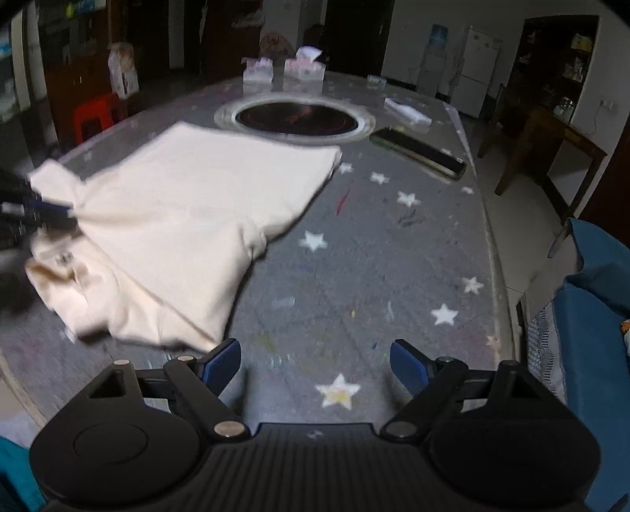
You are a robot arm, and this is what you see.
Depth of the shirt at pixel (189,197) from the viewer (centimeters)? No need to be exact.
29 centimeters

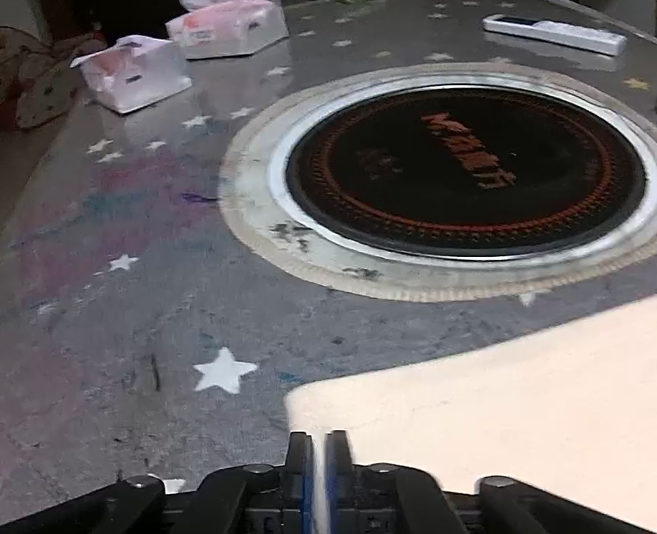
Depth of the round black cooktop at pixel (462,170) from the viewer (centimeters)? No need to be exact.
32 centimeters

